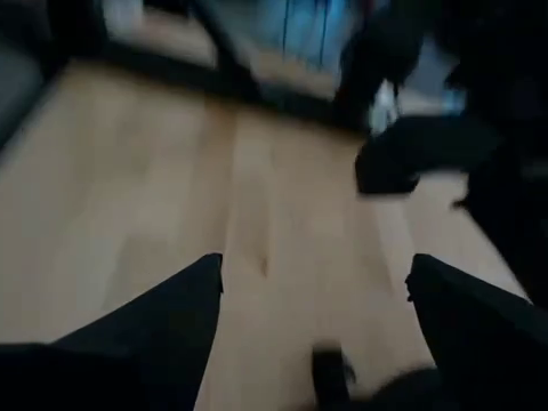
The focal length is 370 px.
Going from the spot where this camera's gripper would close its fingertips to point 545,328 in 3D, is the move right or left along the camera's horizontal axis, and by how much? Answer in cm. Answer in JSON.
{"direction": "right", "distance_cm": 3.4}

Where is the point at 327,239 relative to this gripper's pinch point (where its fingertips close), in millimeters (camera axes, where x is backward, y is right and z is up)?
(-277, 43, -16)

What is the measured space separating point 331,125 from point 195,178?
239mm

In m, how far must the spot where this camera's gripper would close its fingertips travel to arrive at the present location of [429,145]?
0.075

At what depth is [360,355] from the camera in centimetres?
30.7

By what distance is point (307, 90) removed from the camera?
55.8 cm

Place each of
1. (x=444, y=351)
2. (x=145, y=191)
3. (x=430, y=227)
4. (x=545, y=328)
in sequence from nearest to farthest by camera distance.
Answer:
(x=545, y=328)
(x=444, y=351)
(x=145, y=191)
(x=430, y=227)

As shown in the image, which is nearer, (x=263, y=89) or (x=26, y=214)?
(x=26, y=214)

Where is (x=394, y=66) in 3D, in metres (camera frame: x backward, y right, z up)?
(-0.447, 0.147, 0.169)

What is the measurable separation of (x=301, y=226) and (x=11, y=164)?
0.892ft

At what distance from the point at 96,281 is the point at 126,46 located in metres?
0.336

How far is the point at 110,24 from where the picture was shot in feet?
1.644

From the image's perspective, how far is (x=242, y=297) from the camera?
12.19 inches

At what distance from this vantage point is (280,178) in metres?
0.422

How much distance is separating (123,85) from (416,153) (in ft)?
1.320

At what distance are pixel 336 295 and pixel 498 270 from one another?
232mm

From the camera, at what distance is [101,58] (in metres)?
0.454

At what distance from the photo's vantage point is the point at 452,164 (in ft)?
0.500

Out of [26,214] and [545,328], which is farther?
[26,214]

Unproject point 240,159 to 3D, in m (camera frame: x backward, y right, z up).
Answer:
(-0.423, -0.038, 0.053)

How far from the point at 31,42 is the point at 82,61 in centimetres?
5.4

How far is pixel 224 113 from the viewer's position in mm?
472

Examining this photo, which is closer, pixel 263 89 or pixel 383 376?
pixel 383 376

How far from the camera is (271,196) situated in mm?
398

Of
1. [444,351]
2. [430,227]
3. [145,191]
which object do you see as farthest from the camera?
[430,227]

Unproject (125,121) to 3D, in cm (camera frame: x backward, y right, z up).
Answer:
(-40.7, -16.3, 9.2)

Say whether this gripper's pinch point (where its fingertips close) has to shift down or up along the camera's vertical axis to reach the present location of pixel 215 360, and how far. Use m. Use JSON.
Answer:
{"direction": "down", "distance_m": 0.094}
